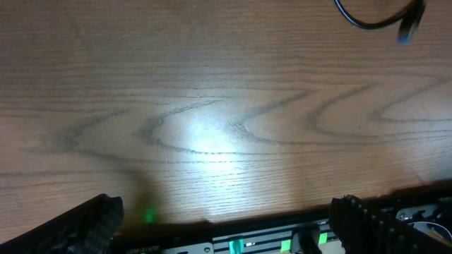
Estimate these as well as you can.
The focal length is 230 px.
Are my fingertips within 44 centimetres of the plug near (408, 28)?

yep

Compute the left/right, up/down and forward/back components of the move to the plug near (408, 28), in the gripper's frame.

right: 21.2 centimetres, up: 5.9 centimetres, forward: 21.9 centimetres

